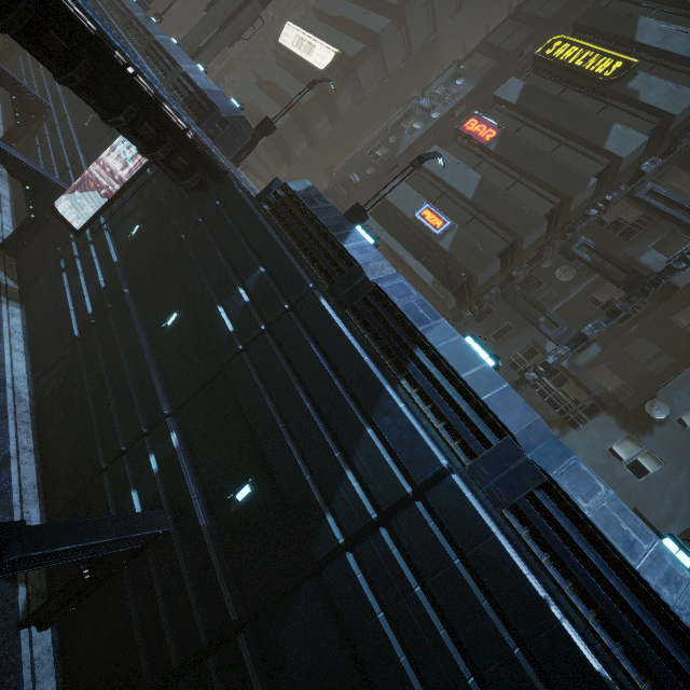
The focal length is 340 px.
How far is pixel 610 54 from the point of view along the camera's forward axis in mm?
18906

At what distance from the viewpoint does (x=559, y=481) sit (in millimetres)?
6746

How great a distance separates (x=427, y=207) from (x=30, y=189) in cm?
2066

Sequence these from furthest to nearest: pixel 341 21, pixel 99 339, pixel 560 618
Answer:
pixel 341 21 > pixel 99 339 > pixel 560 618

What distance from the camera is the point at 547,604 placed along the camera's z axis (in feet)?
19.1

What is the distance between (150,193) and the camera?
1507 cm

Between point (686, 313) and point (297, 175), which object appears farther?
point (297, 175)

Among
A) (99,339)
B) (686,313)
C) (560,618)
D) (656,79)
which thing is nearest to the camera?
(560,618)

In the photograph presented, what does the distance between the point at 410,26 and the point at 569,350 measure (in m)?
34.0

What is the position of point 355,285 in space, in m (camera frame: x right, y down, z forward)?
(0.29, -1.72, 9.90)

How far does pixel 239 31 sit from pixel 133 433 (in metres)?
31.2

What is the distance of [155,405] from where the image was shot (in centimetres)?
1091

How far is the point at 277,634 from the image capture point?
7570 mm

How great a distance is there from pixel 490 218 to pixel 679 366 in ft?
45.2

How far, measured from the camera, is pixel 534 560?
6418mm

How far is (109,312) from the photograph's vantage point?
13516mm

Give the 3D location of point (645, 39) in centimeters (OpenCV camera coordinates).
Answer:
(1622, -1651, 1864)

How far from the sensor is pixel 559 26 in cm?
2414

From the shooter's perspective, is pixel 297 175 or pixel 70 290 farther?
pixel 297 175

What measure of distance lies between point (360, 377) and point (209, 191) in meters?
10.1

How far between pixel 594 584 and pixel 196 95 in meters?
23.2

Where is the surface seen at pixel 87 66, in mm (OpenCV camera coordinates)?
(-6917, -7498, 9281)

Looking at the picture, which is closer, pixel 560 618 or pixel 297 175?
pixel 560 618
